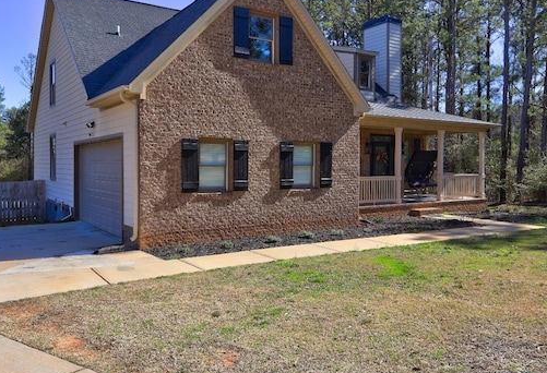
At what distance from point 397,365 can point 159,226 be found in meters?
6.18

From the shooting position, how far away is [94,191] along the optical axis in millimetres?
11427

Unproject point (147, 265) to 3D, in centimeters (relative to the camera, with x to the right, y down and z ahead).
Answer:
(-219, 137, 736)

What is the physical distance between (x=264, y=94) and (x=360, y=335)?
23.1 ft

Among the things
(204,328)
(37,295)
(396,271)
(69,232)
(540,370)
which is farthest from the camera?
(69,232)

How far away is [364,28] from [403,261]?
14.5 metres

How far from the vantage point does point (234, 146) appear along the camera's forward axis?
9636 mm

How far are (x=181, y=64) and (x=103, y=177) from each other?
383 cm

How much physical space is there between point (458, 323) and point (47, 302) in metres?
4.77

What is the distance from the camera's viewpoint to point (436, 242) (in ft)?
32.4

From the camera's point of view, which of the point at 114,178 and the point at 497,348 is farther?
the point at 114,178

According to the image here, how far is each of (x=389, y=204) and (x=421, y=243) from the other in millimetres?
4560

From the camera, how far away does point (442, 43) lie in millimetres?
28306

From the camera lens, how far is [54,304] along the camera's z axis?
5.11 m

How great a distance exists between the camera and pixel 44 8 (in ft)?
45.7

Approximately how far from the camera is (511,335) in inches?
172

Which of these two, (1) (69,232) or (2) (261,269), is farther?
(1) (69,232)

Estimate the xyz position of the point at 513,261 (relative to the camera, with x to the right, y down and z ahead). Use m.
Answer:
(4.23, 1.31, 7.83)

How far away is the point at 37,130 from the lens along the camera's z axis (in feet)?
57.2

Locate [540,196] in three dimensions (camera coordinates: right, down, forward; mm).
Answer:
(11590, 430, 19262)

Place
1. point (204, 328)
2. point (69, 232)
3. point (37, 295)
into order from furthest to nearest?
point (69, 232) → point (37, 295) → point (204, 328)

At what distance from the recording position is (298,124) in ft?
35.5

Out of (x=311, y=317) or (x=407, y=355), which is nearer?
(x=407, y=355)
